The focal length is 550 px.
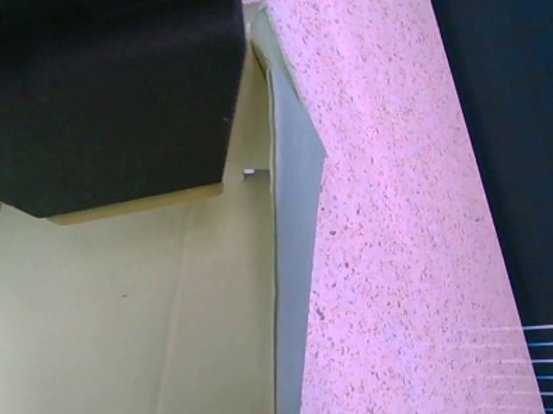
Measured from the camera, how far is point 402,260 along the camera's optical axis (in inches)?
14.00

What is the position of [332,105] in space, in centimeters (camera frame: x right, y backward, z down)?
(3.2, -32.4, -5.9)

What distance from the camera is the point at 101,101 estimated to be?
75 mm

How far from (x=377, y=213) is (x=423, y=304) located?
0.08 metres

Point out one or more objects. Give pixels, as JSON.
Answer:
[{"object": "flat card panel", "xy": [67, 361]}]

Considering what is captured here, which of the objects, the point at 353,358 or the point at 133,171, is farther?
the point at 353,358

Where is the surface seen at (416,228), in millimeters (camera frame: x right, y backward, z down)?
(96, -380, 15)

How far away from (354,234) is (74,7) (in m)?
0.27

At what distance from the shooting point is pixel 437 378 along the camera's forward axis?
36.4 cm

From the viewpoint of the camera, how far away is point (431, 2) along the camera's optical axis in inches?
19.81

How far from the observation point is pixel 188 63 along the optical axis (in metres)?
0.07

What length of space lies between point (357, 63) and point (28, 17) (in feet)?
1.02

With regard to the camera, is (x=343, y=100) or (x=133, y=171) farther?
(x=343, y=100)

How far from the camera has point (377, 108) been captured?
36.8 centimetres

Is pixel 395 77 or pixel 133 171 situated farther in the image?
pixel 395 77

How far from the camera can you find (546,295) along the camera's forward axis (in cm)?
51.7

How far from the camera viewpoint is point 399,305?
13.44 inches

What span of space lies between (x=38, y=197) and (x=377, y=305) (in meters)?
0.25
